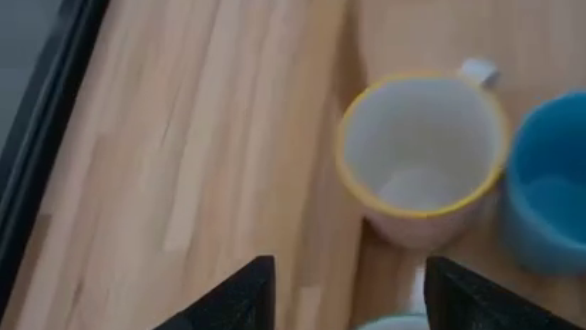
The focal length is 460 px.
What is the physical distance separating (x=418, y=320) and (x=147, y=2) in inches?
16.73

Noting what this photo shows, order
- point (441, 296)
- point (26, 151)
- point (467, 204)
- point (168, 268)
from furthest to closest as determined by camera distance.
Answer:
point (26, 151) → point (168, 268) → point (467, 204) → point (441, 296)

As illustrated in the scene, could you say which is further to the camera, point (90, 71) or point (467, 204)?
point (90, 71)

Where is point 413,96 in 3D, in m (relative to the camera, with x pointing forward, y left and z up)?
(0.243, -0.063, 0.036)

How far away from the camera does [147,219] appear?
1.238ft

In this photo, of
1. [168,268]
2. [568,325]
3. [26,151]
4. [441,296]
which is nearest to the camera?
[568,325]

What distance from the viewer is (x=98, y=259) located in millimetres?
372

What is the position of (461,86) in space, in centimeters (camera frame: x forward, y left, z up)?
(23.1, -8.5, 4.0)

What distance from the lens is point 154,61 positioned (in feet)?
1.481

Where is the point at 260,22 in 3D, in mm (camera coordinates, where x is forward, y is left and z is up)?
(440, 29, 132)

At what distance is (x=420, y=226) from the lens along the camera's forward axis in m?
0.237

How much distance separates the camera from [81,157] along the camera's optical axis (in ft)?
1.387

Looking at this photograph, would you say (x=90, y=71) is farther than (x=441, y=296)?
Yes

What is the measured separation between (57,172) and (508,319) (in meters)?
0.429

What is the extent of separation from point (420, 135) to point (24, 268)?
33.7 centimetres

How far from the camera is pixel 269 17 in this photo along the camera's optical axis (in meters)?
0.439

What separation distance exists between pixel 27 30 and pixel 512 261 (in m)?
2.142

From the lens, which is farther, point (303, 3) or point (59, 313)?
point (303, 3)

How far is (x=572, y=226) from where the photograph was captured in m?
0.282

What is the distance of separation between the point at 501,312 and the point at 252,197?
11.74 inches

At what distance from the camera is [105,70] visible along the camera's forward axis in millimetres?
462

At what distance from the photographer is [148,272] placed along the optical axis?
356 millimetres

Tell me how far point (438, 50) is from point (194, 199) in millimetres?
233
